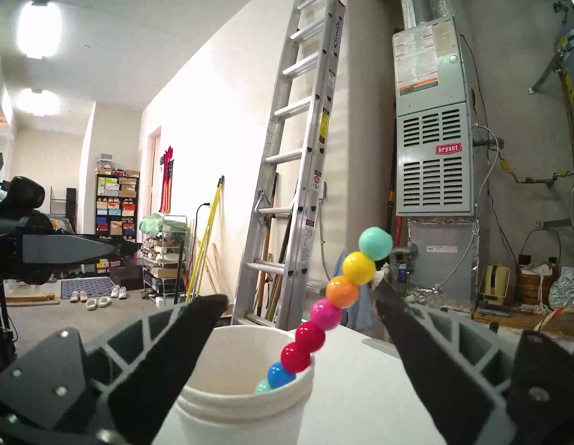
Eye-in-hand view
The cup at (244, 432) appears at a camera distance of 0.11 metres.
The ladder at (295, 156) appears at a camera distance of 1.35 metres.
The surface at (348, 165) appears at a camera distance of 1.46 metres.
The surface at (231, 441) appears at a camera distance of 0.11 metres.
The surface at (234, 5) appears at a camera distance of 2.39 metres.
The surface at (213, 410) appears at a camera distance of 0.11 metres.
